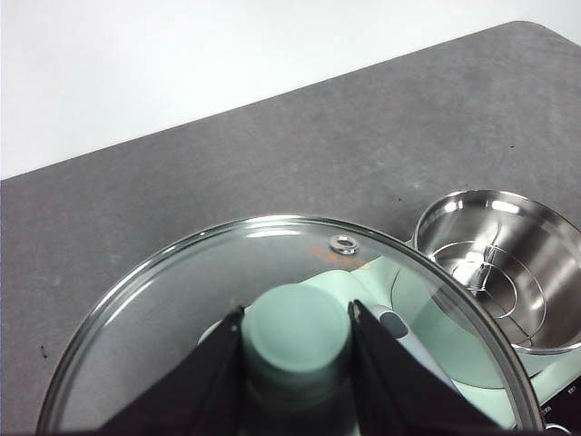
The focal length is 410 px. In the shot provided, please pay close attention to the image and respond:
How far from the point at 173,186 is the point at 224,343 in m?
0.50

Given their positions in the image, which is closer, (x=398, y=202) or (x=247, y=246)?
(x=247, y=246)

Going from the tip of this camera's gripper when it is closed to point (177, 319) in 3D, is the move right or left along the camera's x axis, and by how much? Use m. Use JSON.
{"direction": "left", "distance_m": 0.049}

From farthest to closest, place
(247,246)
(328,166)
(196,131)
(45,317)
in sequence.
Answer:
1. (196,131)
2. (328,166)
3. (45,317)
4. (247,246)

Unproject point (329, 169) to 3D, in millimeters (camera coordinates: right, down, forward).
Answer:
(46, -71, 599)

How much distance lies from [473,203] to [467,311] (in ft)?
0.81

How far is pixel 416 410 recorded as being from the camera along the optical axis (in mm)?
79

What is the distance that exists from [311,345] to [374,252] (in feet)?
0.30

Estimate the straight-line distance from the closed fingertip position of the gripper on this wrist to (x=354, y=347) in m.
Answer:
0.03

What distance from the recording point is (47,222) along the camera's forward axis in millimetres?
525

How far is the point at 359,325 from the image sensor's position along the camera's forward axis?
0.11m

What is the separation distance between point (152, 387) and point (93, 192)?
53.6 centimetres

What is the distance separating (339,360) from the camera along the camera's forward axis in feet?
0.32

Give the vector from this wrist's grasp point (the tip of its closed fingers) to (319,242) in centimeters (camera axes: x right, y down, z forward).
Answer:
(1.0, -1.6, 5.6)

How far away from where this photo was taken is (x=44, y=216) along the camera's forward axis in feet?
1.74

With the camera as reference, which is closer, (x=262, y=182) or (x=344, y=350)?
(x=344, y=350)

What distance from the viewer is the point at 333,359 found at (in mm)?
97

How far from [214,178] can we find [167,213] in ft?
0.27

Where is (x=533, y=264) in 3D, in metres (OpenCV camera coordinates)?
(0.226, 0.044, 0.397)

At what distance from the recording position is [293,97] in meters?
0.71

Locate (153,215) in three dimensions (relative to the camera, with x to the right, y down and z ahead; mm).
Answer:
(-186, -3, 537)

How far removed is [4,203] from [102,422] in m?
0.51

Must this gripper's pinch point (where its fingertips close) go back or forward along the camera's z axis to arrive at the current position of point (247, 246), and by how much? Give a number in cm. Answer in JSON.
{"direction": "forward", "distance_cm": 5.5}

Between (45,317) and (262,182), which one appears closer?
(45,317)

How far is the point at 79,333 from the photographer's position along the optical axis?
0.522 feet

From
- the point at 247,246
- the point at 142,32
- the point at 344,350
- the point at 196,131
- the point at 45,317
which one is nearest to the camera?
the point at 344,350

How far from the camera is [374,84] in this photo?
0.73 metres
